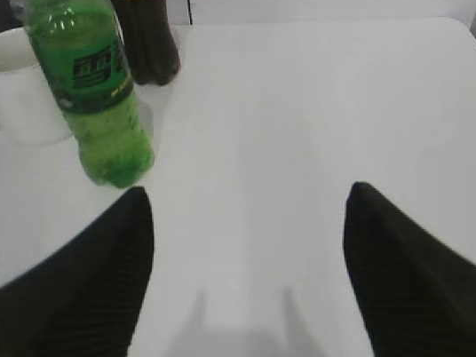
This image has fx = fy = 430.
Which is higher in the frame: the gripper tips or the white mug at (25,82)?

the white mug at (25,82)

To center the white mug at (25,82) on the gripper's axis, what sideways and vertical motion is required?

191mm left; 49mm down

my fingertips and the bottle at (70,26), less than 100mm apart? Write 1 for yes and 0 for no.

0

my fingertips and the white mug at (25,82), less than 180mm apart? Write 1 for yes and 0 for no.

0

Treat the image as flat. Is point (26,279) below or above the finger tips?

below

